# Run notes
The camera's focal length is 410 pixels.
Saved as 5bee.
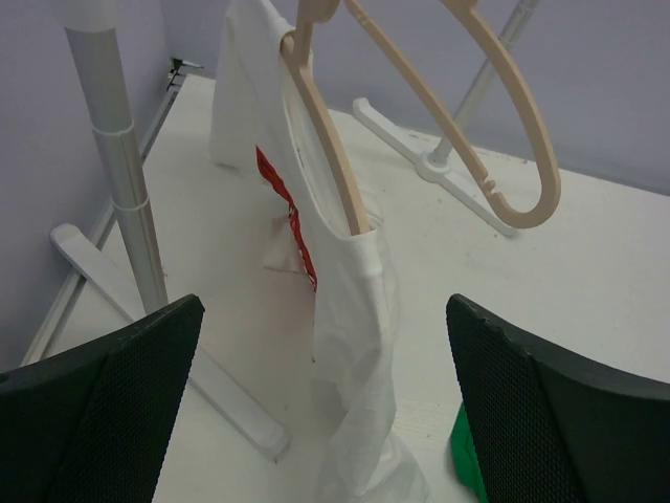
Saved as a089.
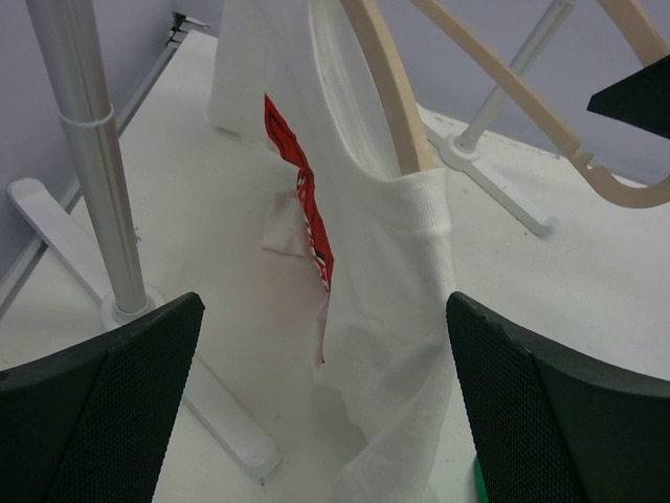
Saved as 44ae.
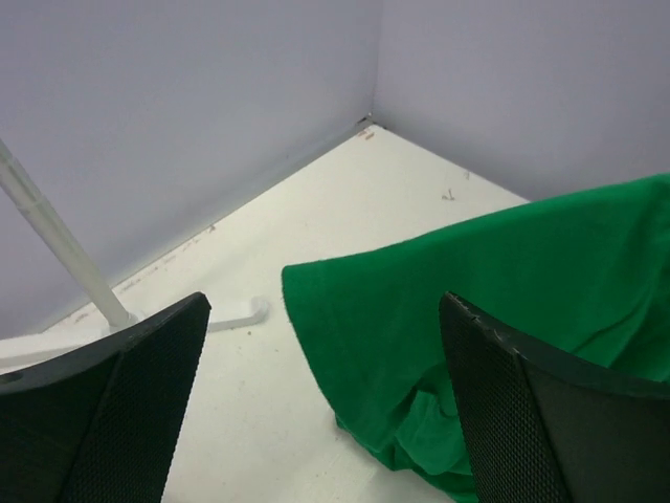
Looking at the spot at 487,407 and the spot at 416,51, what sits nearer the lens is the spot at 487,407.
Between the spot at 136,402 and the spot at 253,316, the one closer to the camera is the spot at 136,402.
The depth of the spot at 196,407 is 49.2 centimetres.
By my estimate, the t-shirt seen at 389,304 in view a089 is 18.7 centimetres from the camera.
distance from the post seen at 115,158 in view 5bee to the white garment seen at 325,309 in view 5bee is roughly 17.4 centimetres
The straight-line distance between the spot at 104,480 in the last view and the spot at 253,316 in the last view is 48.2 centimetres.
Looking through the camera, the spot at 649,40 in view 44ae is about 55.9 centimetres away.
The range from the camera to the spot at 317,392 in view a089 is 40.4 centimetres.
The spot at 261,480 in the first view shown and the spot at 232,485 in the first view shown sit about 2.9 centimetres from each other.
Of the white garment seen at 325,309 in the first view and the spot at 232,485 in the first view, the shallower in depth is the white garment seen at 325,309 in the first view.
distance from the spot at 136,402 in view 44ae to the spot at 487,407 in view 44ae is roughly 8.4 centimetres
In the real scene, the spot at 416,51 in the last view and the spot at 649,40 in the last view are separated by 38.7 centimetres, point to point.
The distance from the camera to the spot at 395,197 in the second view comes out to 16.9 centimetres.
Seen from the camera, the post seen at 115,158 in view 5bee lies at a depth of 22.6 centimetres.
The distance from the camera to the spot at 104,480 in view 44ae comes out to 8.3 centimetres.
